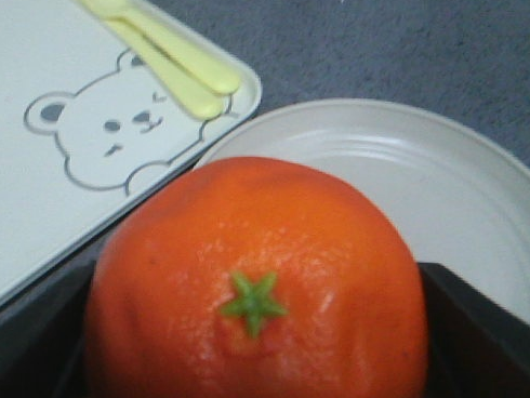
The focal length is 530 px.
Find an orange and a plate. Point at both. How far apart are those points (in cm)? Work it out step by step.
Orange: at (256, 321), depth ≈ 8.0 cm
Plate: at (469, 210), depth ≈ 28.4 cm
Offset across the image ≈ 11.3 cm
Depth offset = 28.4 − 8.0 = 20.4 cm
Total distance = √(offset across the image² + depth offset²) = √(11.3² + 20.4²) = 23.3 cm
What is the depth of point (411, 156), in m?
0.299
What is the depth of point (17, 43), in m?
0.341
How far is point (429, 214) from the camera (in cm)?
28.1
